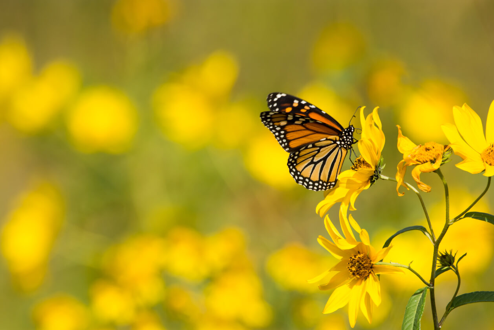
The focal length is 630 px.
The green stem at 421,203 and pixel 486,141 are 5.2 cm apart.
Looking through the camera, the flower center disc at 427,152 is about 29.3 cm away.
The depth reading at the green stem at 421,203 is 27.9 cm.
